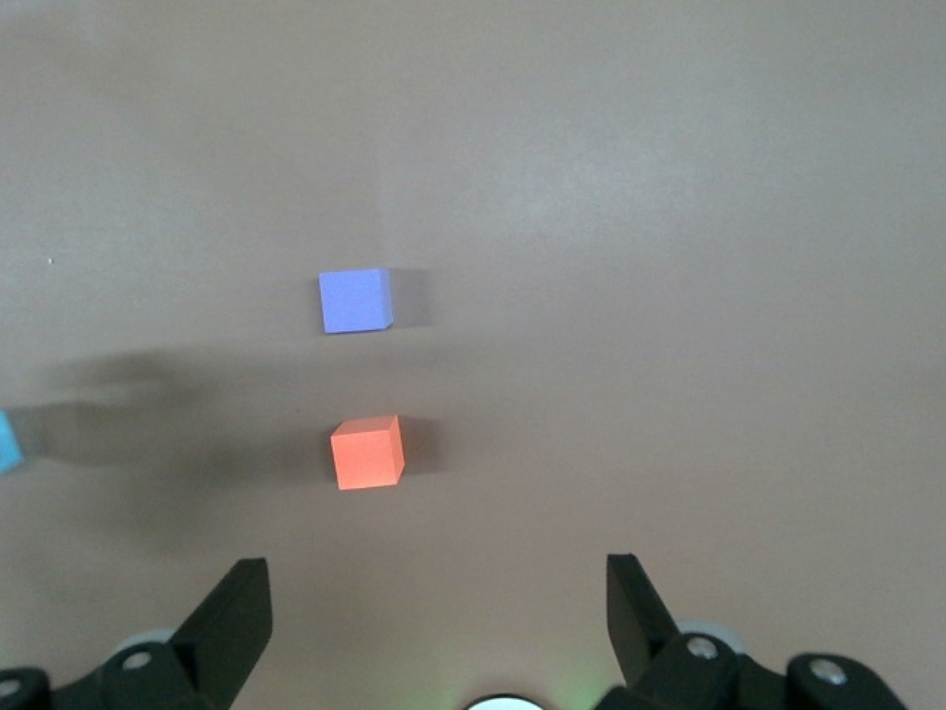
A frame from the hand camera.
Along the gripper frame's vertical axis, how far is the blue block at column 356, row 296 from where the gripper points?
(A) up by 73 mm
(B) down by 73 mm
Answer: (A)
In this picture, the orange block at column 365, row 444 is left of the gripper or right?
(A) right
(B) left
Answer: (B)
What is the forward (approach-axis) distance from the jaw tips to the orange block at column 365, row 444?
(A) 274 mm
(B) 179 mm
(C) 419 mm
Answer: (C)
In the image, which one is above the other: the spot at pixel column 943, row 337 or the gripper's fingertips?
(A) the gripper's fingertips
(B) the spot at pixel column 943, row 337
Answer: (B)
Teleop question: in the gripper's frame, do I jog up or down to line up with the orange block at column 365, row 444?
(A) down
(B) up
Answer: (A)
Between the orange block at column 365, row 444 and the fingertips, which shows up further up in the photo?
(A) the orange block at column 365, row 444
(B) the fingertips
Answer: (A)
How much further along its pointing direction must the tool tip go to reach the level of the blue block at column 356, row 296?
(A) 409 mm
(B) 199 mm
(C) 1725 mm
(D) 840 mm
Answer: (A)
